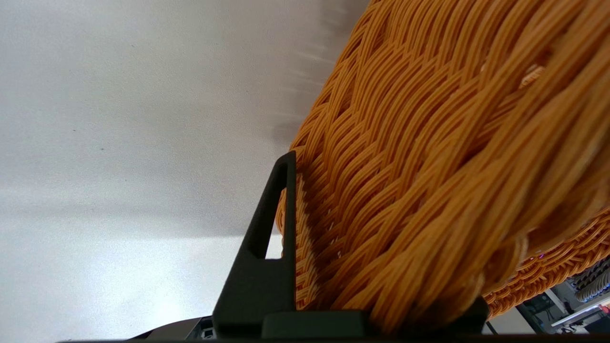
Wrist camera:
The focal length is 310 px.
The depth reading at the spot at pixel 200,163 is 16.0 cm.
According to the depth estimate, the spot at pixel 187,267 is 22.2 cm from the camera.
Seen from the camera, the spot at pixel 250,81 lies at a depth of 13.8 cm.
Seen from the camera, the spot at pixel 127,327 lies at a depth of 25.2 cm.
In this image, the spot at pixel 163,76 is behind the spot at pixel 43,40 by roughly 2.2 cm.
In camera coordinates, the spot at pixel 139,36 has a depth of 11.0 cm.
